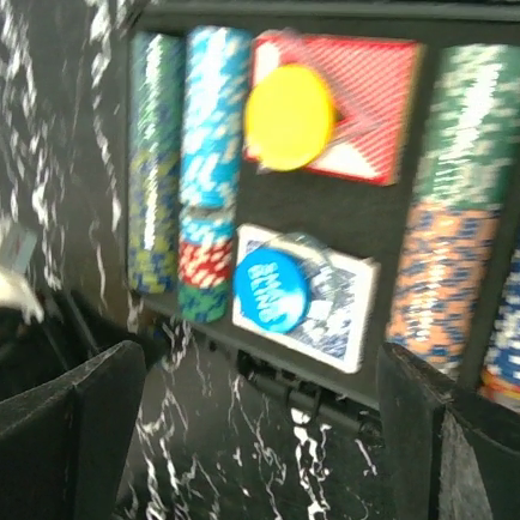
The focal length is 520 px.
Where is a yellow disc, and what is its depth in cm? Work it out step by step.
Pixel: (291, 113)
Opposite edges: (275, 70), (302, 166)
Apparent size = √((302 − 275)² + (166 − 70)²) = 100 px
Physical size ≈ 4.9 cm
Distance from the camera = focal length × physical size ÷ apparent size = 520 × 4.9 ÷ 100 = 25.5 cm
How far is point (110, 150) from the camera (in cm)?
46.0
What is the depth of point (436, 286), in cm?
24.4
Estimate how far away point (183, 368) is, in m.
0.472
